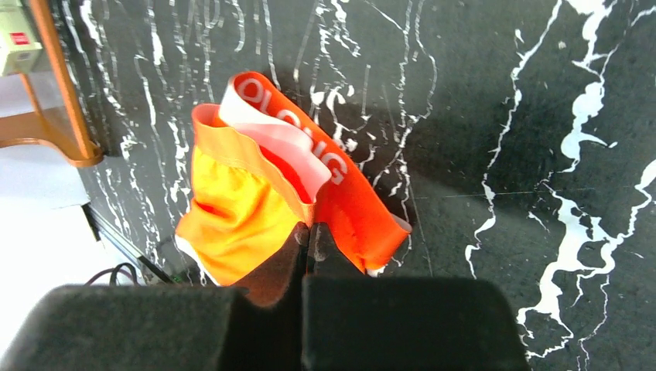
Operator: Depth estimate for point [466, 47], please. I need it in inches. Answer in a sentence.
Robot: The z-distance from the camera to point [466, 47] is 5.4in.
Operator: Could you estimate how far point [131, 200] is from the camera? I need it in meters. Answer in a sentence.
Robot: Measured from the camera, point [131, 200] is 0.484m away.
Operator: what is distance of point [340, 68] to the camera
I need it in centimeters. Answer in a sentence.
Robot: The range from the camera to point [340, 68] is 17.8cm.
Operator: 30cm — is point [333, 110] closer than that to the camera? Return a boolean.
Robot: true
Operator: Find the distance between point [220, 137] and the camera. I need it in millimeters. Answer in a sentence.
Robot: Point [220, 137] sits 192mm from the camera.
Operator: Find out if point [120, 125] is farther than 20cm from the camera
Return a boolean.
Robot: true
